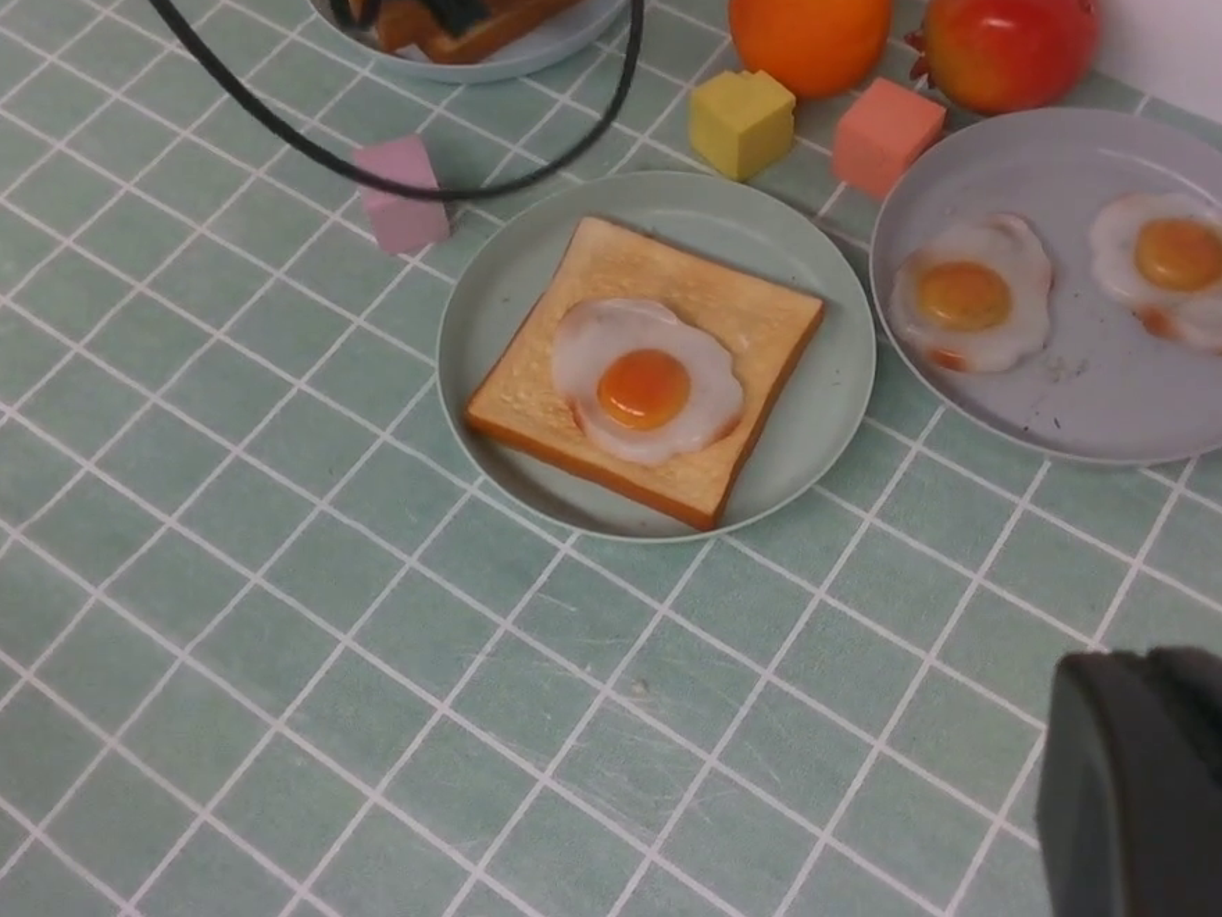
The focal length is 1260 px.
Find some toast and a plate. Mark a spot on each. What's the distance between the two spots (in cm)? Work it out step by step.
Toast: pixel (758, 314), depth ≈ 53.7 cm
Plate: pixel (703, 214), depth ≈ 58.0 cm
Offset in the image plane ≈ 5.5 cm
Depth offset = 58.0 - 53.7 = 4.3 cm
Straight-line distance = √(offset in the image plane² + depth offset²) = √(5.5² + 4.3²) = 7.0 cm
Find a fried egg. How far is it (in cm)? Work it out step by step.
Position in the image: (647, 384)
Edge pixels: (567, 402), (724, 346)
Apparent size = √((724 - 567)² + (402 - 346)²) = 167 px
Physical size ≈ 7.0 cm
Distance from the camera = focal length × physical size / apparent size = 1260 × 7.0 / 167 = 52.8 cm
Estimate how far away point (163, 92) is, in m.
0.646
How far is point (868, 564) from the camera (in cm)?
50.0
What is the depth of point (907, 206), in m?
0.568
